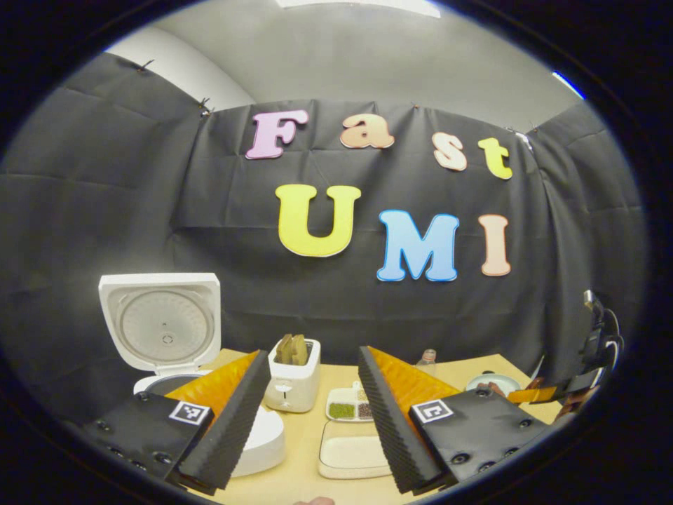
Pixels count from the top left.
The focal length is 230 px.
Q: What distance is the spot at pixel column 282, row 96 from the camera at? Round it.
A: ~208 cm
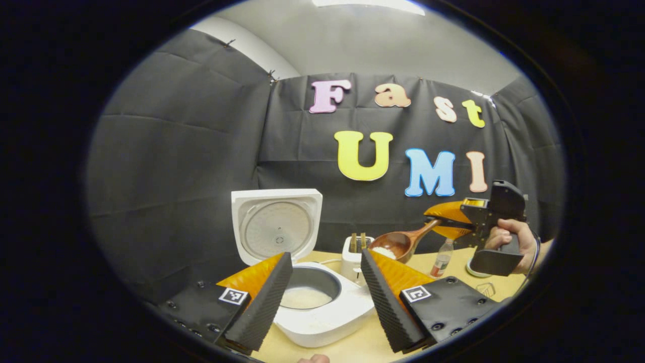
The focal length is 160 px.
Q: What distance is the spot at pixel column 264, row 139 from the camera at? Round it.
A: ~103 cm
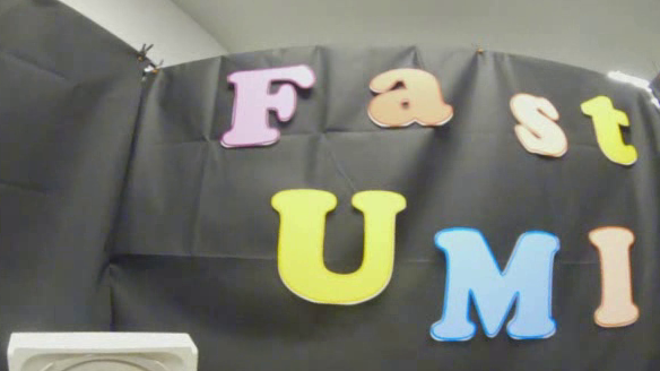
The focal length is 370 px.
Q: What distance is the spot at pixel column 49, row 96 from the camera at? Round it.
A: ~80 cm
